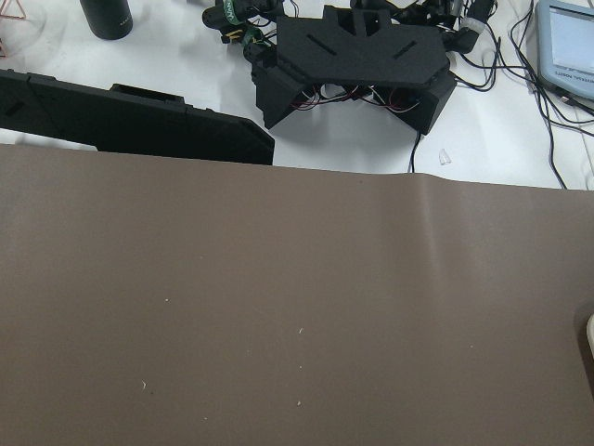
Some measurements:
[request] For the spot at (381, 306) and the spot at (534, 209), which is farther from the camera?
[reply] spot at (534, 209)
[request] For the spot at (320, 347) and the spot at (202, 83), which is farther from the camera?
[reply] spot at (202, 83)
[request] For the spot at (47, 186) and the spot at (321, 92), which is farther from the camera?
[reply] spot at (321, 92)
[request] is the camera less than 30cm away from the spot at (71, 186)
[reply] No
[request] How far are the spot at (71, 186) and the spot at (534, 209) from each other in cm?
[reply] 56.9
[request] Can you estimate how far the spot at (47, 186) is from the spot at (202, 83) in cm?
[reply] 31.1
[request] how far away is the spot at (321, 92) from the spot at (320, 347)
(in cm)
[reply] 43.8
